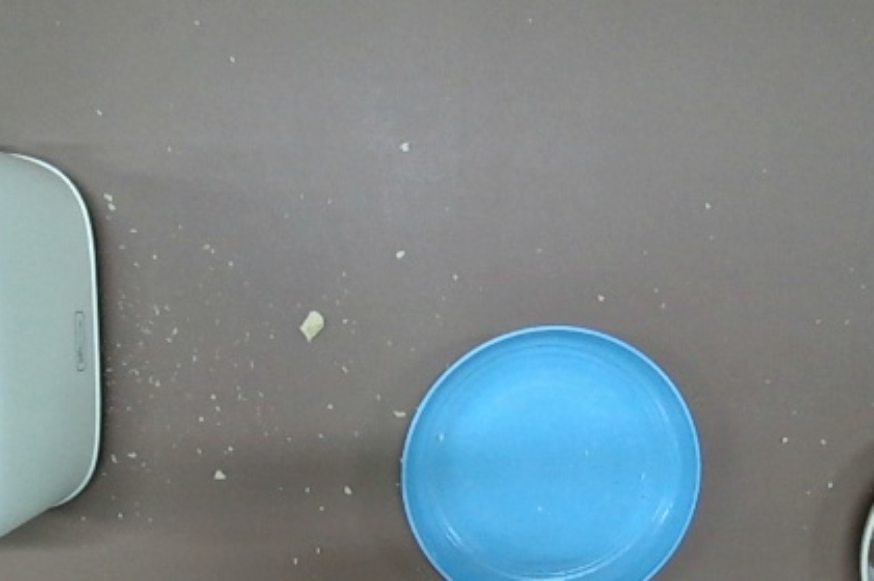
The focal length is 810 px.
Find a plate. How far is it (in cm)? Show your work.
Location: (553, 465)
Edge pixels: (401, 472), (698, 472)
Size in the image = 698 − 401 = 297 px
Physical size ≈ 19.9 cm
Distance from the camera = focal length × physical size ÷ size in the image = 810 × 19.9 ÷ 297 = 54.3 cm
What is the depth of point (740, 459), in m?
0.559
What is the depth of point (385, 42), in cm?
51.7
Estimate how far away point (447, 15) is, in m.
0.514
